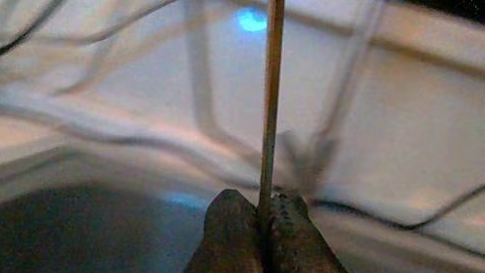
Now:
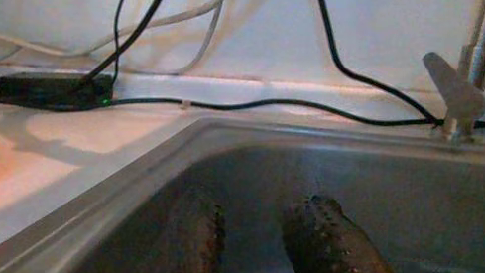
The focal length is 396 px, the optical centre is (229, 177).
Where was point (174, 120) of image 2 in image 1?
[36, 139]
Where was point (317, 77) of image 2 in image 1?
[191, 129]
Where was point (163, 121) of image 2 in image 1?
[25, 137]
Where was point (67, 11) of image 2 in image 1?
out of view
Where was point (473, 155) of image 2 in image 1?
hidden
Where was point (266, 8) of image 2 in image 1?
[154, 54]
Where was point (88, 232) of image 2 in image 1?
out of view
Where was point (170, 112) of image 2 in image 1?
[37, 129]
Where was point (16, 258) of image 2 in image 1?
out of view
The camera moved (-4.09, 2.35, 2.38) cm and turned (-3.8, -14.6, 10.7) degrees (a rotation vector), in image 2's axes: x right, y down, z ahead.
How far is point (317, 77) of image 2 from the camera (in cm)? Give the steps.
Same point in image 1: (191, 129)
Lens distortion: small
Corrected for the turn = (191, 129) rotated by (3.8, 14.6, -10.7) degrees = (281, 100)
Disparity in x = 281 - 317 = -36 px
Pixels from centre = 281 - 229 = 52 px
Depth = (focal length * move right - pixels from centre * move ahead) / disparity = (396 * (-4.09) - 52 * 2.38) / (-36) = (-1619.64 - 123.76) / (-36) = -1743.4 / (-36) = 48.4 cm
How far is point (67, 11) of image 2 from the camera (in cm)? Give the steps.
Same point in image 1: out of view, so can't triangulate
Estimated depth: about 52.9 cm
